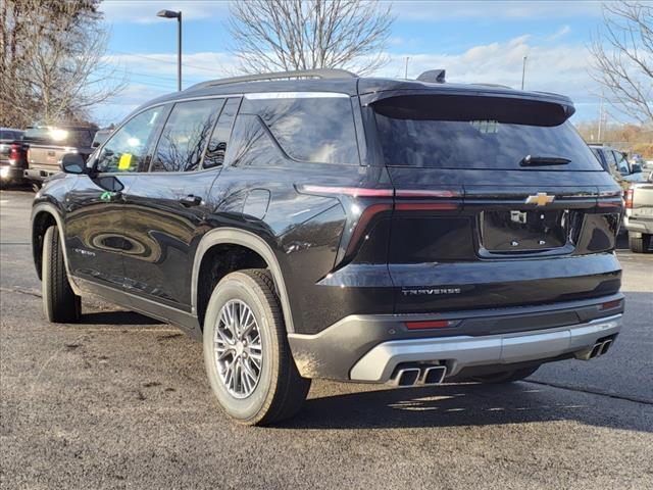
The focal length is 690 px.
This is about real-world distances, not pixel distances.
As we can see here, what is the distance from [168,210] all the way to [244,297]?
39.2 inches

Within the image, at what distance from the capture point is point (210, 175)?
4.14 m

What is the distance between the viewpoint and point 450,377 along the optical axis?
3.31m

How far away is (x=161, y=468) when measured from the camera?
3.33 metres

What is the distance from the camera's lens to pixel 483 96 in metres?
3.62

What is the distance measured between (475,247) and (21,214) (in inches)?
545

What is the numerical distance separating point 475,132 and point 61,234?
366 cm

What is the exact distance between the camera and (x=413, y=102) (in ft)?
11.3

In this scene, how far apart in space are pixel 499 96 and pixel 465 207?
753 mm

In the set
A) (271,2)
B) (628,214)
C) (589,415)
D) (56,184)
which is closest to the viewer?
(589,415)

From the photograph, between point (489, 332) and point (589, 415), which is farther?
point (589, 415)

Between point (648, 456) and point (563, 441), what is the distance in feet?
1.37

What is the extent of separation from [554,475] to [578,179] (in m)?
1.54

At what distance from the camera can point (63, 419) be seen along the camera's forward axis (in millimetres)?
3893

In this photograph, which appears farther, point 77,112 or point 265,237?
point 77,112

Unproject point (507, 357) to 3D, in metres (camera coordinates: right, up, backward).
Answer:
(0.88, -0.55, -3.35)

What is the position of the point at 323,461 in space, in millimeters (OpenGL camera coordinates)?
(-13, -1077, -3430)

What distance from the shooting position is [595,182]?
12.5ft

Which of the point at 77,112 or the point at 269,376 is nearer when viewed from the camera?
the point at 269,376

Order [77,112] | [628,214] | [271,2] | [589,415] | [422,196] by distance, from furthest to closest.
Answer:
[77,112]
[271,2]
[628,214]
[589,415]
[422,196]

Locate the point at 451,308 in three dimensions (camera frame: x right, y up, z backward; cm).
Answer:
(59, -30, -327)

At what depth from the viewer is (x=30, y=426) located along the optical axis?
12.4 ft

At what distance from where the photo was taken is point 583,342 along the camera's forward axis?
3643 millimetres
